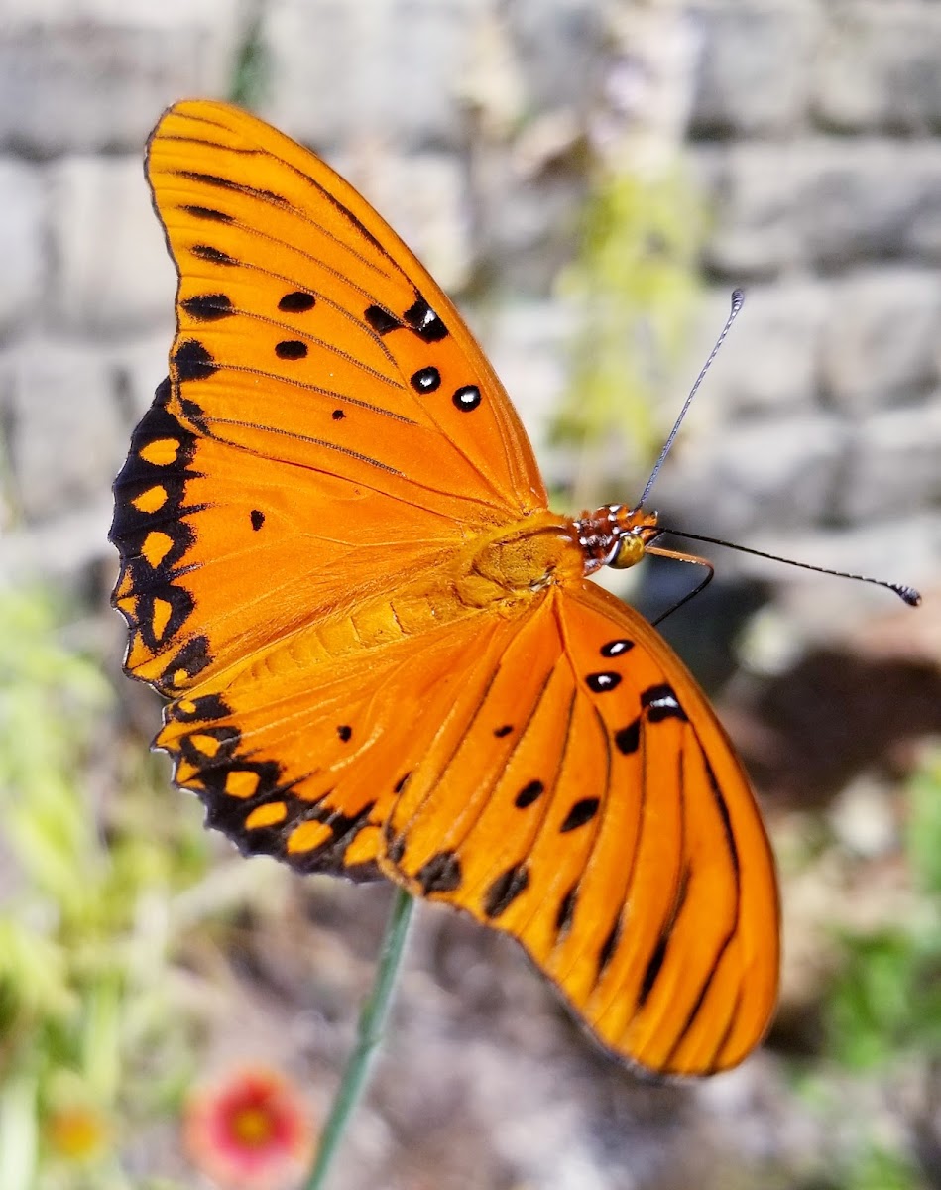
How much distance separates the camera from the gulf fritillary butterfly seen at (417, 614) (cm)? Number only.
12.6

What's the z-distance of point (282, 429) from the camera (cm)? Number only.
12.9

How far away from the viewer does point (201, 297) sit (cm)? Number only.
12.2

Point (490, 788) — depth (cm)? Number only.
11.7

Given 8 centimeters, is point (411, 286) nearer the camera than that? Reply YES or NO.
NO

